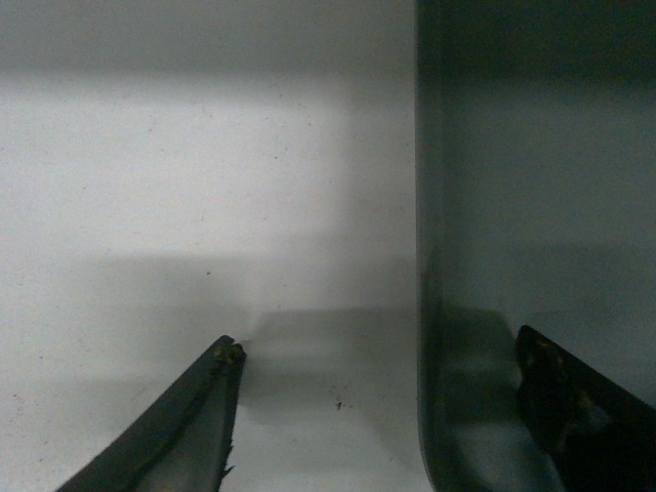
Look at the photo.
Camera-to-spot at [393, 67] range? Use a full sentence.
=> In this image, the depth of the spot at [393, 67] is roughly 0.110 m.
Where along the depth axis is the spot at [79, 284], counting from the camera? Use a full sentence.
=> The spot at [79, 284] has a depth from the camera of 0.107 m.
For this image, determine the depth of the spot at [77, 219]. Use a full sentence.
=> The distance from the camera to the spot at [77, 219] comes out to 0.107 m.
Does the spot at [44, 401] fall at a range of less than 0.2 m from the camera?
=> Yes
